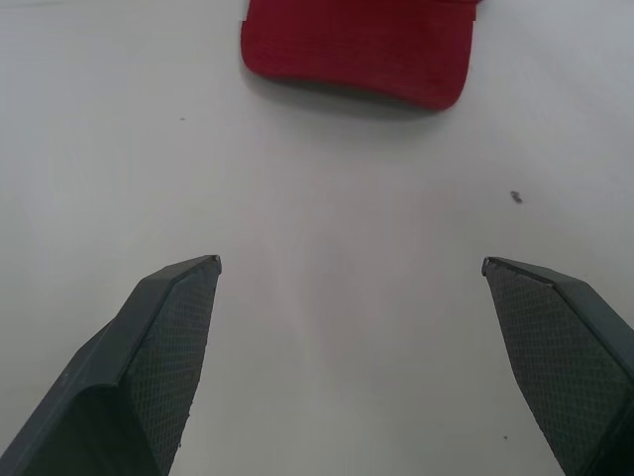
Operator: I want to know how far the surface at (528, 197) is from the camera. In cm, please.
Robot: 21.7 cm, roughly.
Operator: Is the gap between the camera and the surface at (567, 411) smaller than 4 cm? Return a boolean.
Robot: false
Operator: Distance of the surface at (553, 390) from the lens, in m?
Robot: Estimated at 0.072 m.
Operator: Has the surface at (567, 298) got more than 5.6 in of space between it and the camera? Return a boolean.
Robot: false
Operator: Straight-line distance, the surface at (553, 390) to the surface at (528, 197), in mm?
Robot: About 171 mm, straight-line.
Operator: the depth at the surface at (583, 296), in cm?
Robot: Looks like 7.1 cm.
